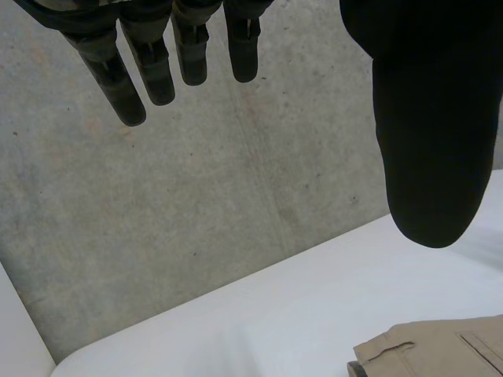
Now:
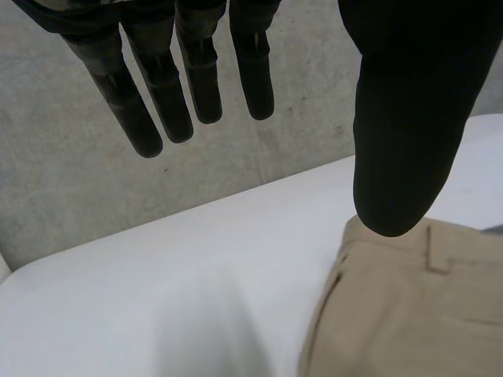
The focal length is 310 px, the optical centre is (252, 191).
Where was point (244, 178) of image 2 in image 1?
[268, 254]
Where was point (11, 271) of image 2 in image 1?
[55, 363]
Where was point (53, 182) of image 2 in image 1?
[93, 275]
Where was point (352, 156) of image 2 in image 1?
[370, 223]
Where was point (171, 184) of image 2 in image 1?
[200, 267]
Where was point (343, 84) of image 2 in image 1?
[354, 158]
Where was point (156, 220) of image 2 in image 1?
[188, 302]
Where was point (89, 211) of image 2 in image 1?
[126, 299]
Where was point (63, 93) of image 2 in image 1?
[102, 196]
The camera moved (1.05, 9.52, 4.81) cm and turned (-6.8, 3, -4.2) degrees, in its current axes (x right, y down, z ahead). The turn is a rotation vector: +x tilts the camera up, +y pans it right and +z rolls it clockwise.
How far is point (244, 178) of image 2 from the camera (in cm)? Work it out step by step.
Match in image 1: (268, 254)
Lens distortion: small
With the camera's turn undone = (268, 254) rotated by (6.8, -3, 4.2) degrees = (248, 217)
Disparity in y = 217 - 178 = 39 px
Pixels from centre = 217 - 191 = 26 px
Depth = (focal length * move down - pixels from centre * move ahead) / disparity = (310 * 9.52 - 26 * 4.81) / 39 = (2951.2 - 125.06) / 39 = 2826.14 / 39 = 72.5 cm
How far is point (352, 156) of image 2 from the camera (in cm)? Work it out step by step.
Match in image 1: (370, 223)
Lens distortion: small
With the camera's turn undone = (370, 223) rotated by (6.8, -3, 4.2) degrees = (350, 194)
Disparity in y = 194 - 156 = 38 px
Pixels from centre = 194 - 191 = 3 px
Depth = (focal length * move down - pixels from centre * move ahead) / disparity = (310 * 9.52 - 3 * 4.81) / 38 = (2951.2 - 14.43) / 38 = 2936.77 / 38 = 77.3 cm
